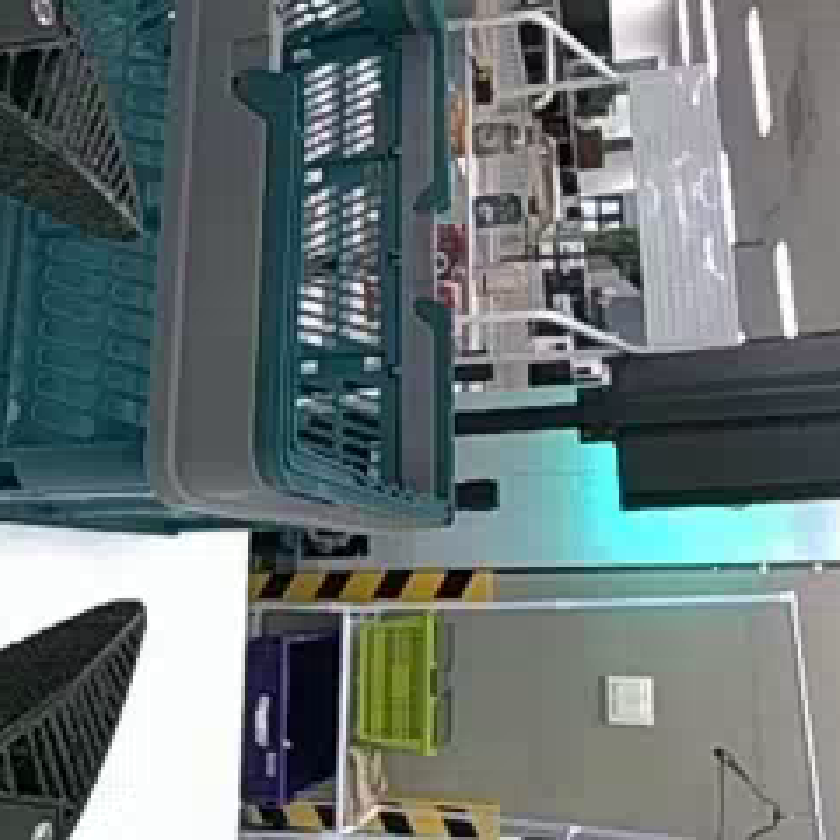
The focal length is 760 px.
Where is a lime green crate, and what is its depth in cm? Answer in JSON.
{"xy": [390, 684], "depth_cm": 194.1}
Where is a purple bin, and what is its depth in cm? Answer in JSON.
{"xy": [299, 712], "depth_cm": 194.9}
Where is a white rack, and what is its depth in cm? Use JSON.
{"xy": [344, 743], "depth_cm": 184.2}
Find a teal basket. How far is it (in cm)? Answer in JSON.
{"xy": [222, 299], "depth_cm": 30.6}
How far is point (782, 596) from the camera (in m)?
1.893
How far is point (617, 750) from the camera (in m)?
2.052
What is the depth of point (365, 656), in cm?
197.5
